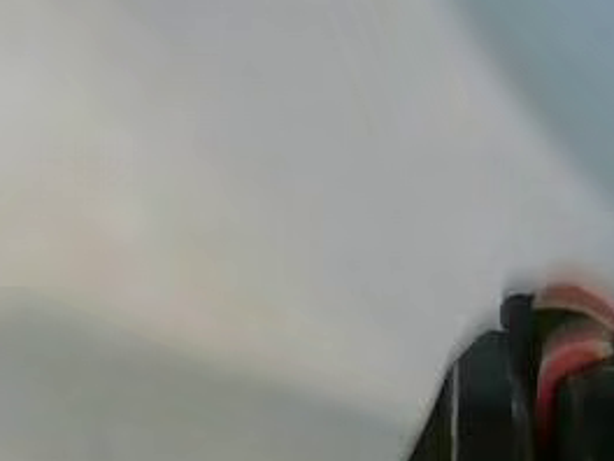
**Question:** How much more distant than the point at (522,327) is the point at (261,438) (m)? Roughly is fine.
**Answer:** 0.24

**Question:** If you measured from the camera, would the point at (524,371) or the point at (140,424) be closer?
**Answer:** point at (524,371)

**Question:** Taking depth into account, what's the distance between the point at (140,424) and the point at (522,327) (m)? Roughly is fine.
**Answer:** 0.26

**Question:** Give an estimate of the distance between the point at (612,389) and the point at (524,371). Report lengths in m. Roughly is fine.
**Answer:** 0.01

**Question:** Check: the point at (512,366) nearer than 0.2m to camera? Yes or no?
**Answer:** Yes

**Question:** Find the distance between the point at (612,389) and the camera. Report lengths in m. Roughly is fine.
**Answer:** 0.08

